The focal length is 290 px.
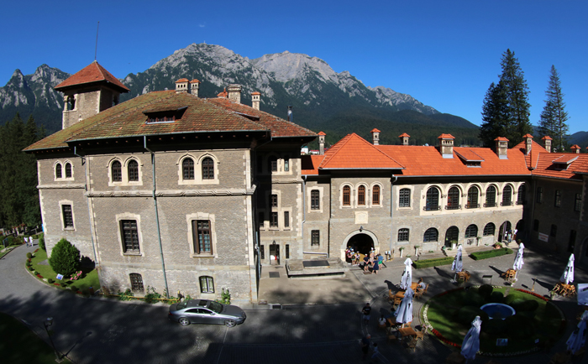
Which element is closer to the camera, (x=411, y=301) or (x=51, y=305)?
(x=411, y=301)

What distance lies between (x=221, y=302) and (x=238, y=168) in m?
8.74

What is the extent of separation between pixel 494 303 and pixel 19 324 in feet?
97.2

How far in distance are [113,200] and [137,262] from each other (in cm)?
434

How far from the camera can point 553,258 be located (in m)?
27.4

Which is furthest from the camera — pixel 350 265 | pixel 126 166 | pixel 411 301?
pixel 350 265

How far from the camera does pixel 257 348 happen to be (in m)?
15.2

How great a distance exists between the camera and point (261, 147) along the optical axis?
948 inches

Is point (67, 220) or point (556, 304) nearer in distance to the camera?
point (556, 304)

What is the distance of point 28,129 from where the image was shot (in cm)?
4931

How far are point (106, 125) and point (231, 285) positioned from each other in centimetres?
1294

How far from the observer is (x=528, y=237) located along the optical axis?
31.2 m

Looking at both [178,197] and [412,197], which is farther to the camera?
[412,197]

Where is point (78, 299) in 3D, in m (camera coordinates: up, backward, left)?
(-8.25, -20.59, 15.16)

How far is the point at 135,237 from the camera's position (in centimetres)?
1928

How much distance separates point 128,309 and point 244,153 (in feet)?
40.8

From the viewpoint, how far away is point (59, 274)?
75.8 feet

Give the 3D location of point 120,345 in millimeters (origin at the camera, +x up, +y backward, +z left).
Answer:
(-8664, -15438, 9151)

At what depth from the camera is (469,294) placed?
62.2ft

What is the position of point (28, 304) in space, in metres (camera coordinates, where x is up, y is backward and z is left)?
(-8.56, -20.48, 18.61)

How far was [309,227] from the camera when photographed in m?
26.5

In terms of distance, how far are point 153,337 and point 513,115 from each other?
5969 cm

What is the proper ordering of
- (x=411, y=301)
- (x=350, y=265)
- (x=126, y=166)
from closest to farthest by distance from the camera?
(x=411, y=301) → (x=126, y=166) → (x=350, y=265)
